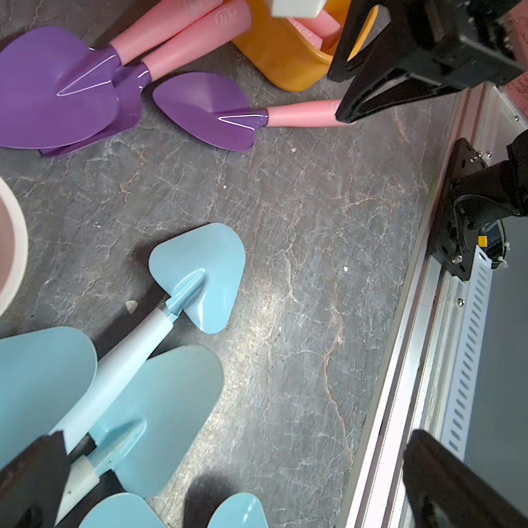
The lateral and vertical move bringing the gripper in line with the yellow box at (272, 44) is 3.7 centimetres to the right and 10.3 centimetres up.
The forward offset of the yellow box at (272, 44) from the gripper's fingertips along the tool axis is 30.1 centimetres.
